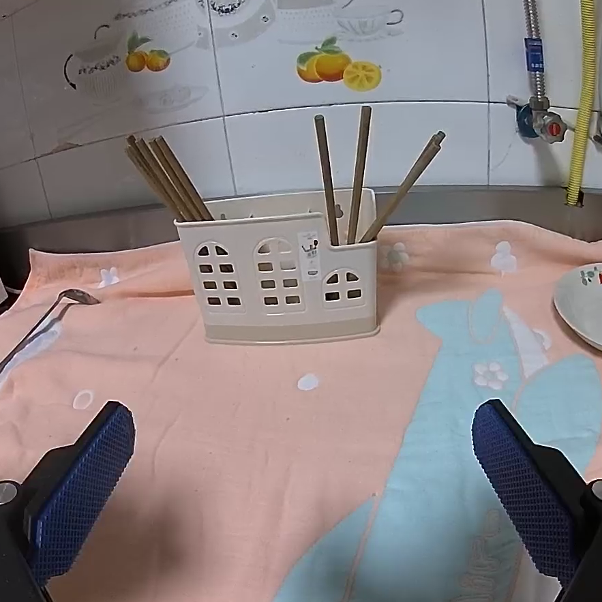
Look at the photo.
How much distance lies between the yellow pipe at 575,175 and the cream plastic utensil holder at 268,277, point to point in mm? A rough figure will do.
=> 410 millimetres
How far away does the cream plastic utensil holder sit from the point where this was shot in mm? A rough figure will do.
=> 407 millimetres
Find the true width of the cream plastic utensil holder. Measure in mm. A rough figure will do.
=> 185 millimetres
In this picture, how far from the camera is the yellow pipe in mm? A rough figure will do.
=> 444 millimetres
